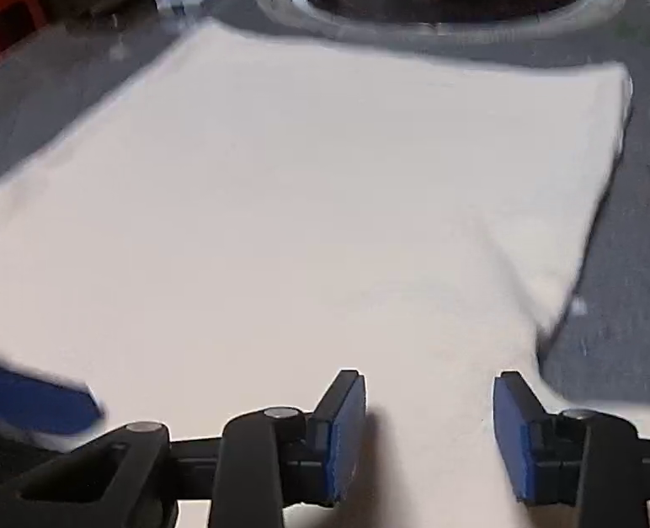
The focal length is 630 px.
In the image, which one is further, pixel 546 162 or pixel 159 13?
pixel 159 13

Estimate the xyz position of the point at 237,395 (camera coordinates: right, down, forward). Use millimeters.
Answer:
(-28, 41, 193)

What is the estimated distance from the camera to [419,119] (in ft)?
0.96

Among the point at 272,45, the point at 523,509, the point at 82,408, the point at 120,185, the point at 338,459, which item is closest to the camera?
the point at 338,459

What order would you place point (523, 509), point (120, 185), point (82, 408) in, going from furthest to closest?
point (120, 185)
point (82, 408)
point (523, 509)

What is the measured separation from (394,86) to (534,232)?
0.14m

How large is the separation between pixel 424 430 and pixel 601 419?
0.08 m

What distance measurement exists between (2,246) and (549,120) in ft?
0.87

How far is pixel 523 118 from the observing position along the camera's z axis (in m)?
0.28

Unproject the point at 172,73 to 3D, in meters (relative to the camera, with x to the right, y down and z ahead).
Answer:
(-0.099, -0.117, 0.373)

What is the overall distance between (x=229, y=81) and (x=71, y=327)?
0.614 feet

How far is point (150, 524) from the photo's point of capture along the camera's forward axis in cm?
7.6

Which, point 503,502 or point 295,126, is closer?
point 503,502

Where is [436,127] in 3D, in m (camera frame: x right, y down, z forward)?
(0.052, -0.064, 0.287)

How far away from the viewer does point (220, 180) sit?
283 mm

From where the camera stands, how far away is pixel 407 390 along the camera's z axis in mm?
182

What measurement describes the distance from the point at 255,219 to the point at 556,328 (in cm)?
12.7

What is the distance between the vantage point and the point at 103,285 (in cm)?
24.1

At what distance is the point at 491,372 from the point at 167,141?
212 mm

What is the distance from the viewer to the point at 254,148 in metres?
0.30

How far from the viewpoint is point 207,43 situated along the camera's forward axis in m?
0.40

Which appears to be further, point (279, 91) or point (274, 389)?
point (279, 91)

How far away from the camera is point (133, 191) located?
0.941 ft
